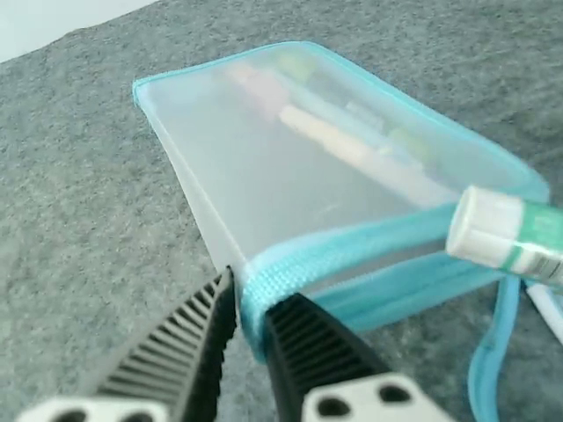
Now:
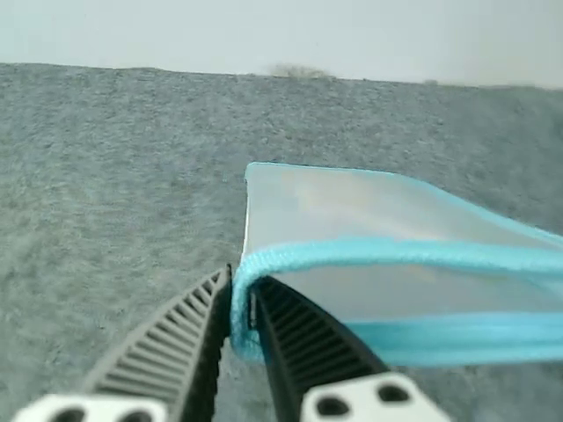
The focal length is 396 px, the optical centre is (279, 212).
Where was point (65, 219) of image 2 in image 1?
[41, 213]
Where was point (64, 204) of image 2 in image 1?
[36, 199]
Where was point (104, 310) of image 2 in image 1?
[106, 285]
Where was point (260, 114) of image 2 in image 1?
[203, 28]
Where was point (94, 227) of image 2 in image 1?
[71, 210]
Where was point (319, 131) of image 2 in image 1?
[270, 19]
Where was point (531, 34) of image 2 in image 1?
out of view
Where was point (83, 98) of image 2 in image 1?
[21, 89]
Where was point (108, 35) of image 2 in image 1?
[18, 14]
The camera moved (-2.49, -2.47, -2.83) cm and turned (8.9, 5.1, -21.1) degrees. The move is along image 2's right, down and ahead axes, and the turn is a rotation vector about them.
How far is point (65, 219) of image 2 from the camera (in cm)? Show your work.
Same point in image 1: (41, 213)
Lens distortion: small
Without the rotation = (41, 213) rotated by (-8.9, -5.1, 21.1) degrees = (-2, 178)
Shift in x = -2 - 65 = -67 px
Pixels from centre = -2 - 279 = -281 px
Depth = (focal length · move right - pixels from centre · move ahead) / shift = (396 · (-2.49) - (-281) · (-2.83)) / (-67) = (-986.04 - 795.23) / (-67) = -1781.27 / (-67) = 26.6 cm
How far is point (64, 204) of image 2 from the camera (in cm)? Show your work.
Same point in image 1: (36, 199)
Lens distortion: small
Without the rotation = (36, 199) rotated by (-8.9, -5.1, 21.1) degrees = (-1, 162)
Shift in x = -1 - 64 = -65 px
Pixels from centre = -1 - 279 = -280 px
Depth = (focal length · move right - pixels from centre · move ahead) / shift = (396 · (-2.49) - (-280) · (-2.83)) / (-65) = (-986.04 - 792.4) / (-65) = -1778.44 / (-65) = 27.4 cm
